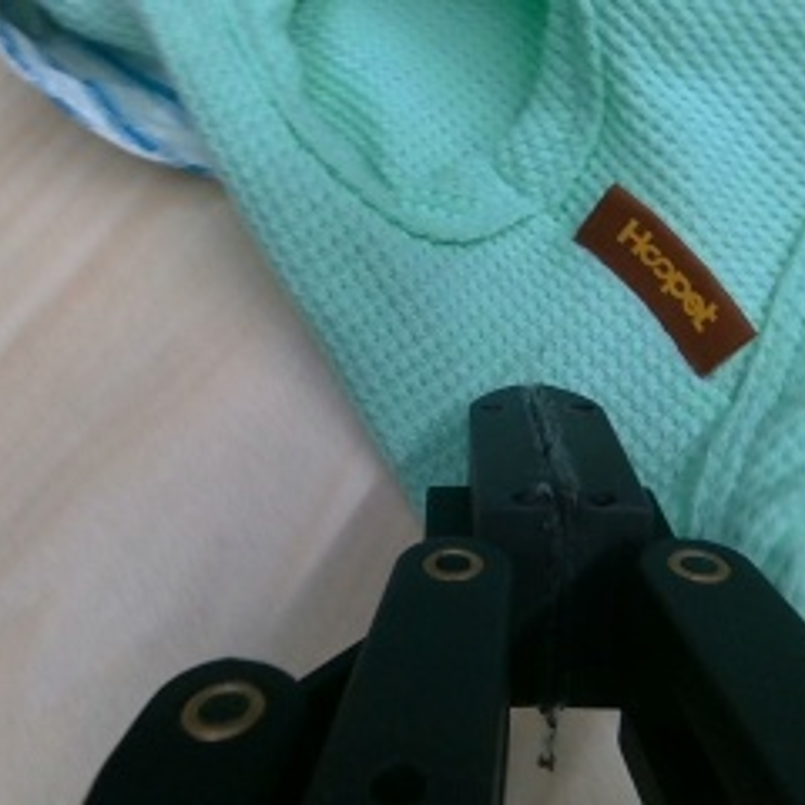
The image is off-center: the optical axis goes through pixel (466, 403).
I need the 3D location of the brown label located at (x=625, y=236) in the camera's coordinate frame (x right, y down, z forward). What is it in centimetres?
2.2, -2.3, 10.3

